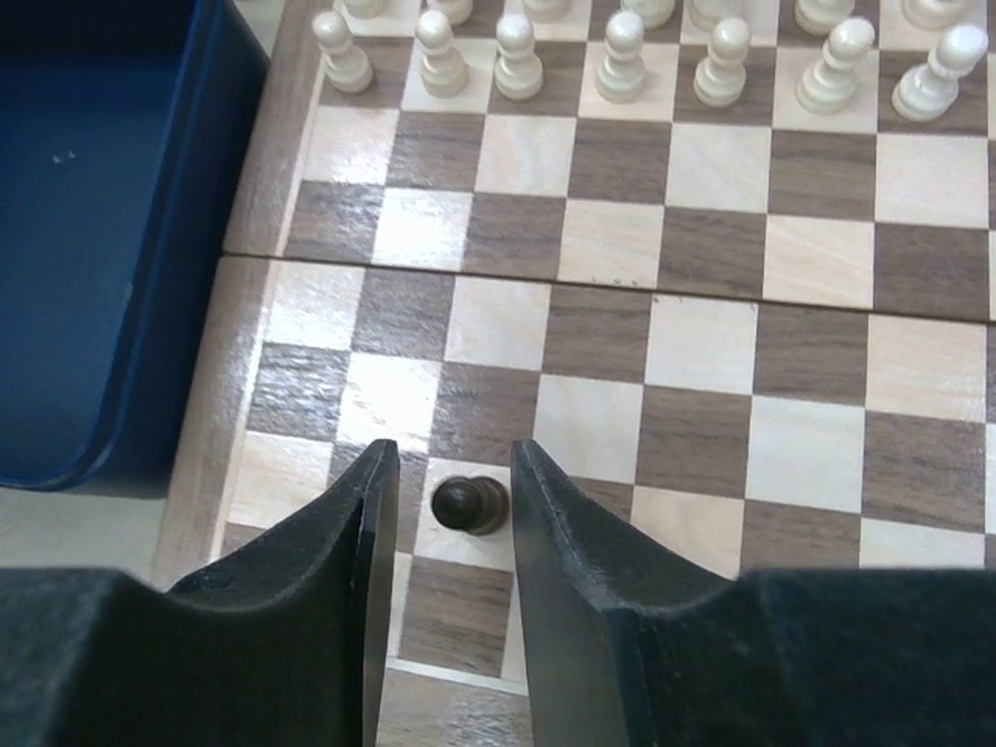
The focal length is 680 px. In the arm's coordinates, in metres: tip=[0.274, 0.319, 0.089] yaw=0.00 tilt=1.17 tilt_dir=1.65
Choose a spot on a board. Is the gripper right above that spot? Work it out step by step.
Board: at (761, 299)
Spot straight below the gripper: (489, 482)
Gap right in the image: about 0.083 m
Gap up in the image: about 0.052 m
Image right, in the arm's axes = (cos(yaw), sin(yaw)) = (cos(0.00), sin(0.00)) = (1.000, 0.000)
Image up, in the arm's axes = (-sin(yaw), cos(yaw)) = (0.000, 1.000)
Move = gap right * image right + gap up * image up = 0.083 * (1.000, 0.000) + 0.052 * (0.000, 1.000) = (0.083, 0.052) m
Goal = tip + move = (0.274, 0.319) + (0.083, 0.052) = (0.357, 0.371) m
Length of the move = sqrt(0.083^2 + 0.052^2) = 0.098 m
Lined up (within 0.02 m)? 0.098 >= 0.02, so no
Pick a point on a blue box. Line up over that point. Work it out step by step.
Blue box: at (19, 131)
Spot straight below the gripper: (489, 482)
Gap right in the image: about -0.205 m
Gap up in the image: about 0.157 m
Image right, in the arm's axes = (cos(yaw), sin(yaw)) = (cos(0.00), sin(0.00)) = (1.000, 0.000)
Image up, in the arm's axes = (-sin(yaw), cos(yaw)) = (0.000, 1.000)
Move = gap right * image right + gap up * image up = -0.205 * (1.000, 0.000) + 0.157 * (0.000, 1.000) = (-0.205, 0.157) m
Goal = tip + move = (0.274, 0.319) + (-0.205, 0.157) = (0.069, 0.476) m
Length of the move = sqrt((-0.205)^2 + 0.157^2) = 0.258 m
Lined up before moving (within 0.02 m)? 0.258 >= 0.02, so no
